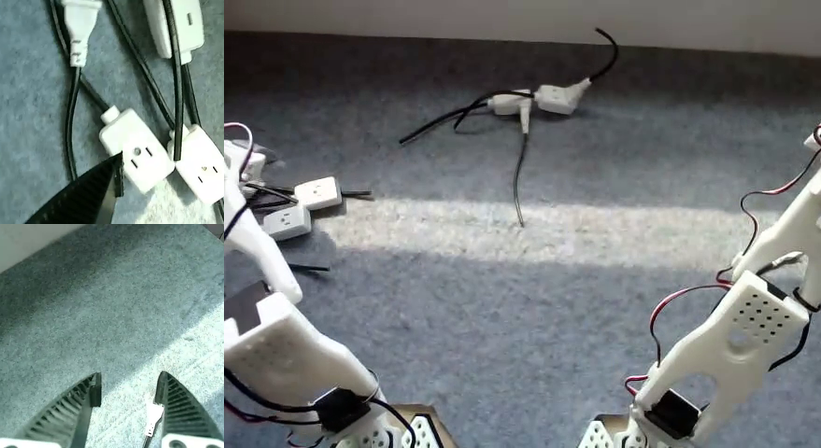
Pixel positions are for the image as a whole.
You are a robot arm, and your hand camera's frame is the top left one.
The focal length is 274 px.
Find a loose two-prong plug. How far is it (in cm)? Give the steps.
Pixel: (80, 22)
Edge pixels: (64, 18), (94, 26)
Size in pixels = sqrt((94 - 64)^2 + (26 - 18)^2) = 31 px
True size ≈ 1.8 cm
Depth = focal length * true size / size in pixels = 274 * 1.8 / 31 = 15.9 cm
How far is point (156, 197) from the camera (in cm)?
21.3
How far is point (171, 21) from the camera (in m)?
0.166
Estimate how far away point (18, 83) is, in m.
0.183
